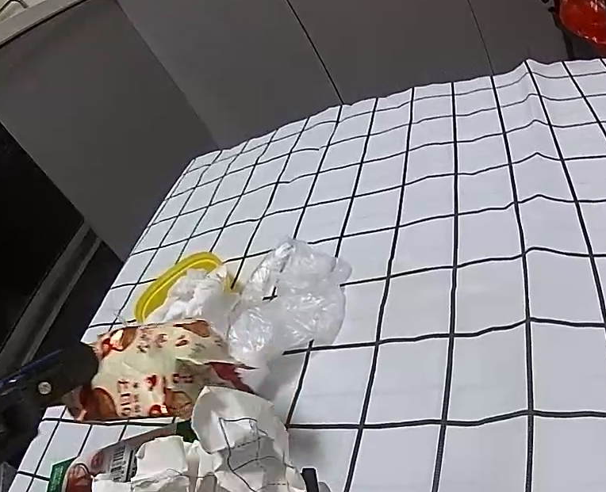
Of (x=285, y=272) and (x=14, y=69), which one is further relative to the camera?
(x=14, y=69)

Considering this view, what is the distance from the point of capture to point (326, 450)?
0.664 feet

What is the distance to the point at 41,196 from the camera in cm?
73.1

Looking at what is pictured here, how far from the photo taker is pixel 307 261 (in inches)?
12.35

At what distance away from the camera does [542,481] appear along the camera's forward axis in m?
0.148

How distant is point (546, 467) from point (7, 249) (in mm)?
740

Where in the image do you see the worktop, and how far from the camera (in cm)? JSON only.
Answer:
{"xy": [592, 388], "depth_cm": 16.7}

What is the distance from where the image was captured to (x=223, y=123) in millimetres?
1215

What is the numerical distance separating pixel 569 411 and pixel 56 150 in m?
0.855

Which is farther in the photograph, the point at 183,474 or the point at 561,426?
the point at 561,426

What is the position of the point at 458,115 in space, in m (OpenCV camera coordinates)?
(0.128, -0.115, 0.385)

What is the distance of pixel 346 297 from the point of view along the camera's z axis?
275 millimetres

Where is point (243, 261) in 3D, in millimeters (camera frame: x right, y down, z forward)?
(-43, 11, 352)

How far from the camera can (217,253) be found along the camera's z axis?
0.381m

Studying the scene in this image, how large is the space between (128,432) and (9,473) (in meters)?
0.144

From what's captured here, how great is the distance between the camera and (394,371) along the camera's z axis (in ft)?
0.722

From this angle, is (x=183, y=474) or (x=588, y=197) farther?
(x=588, y=197)

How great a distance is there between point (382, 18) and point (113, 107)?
58.7cm
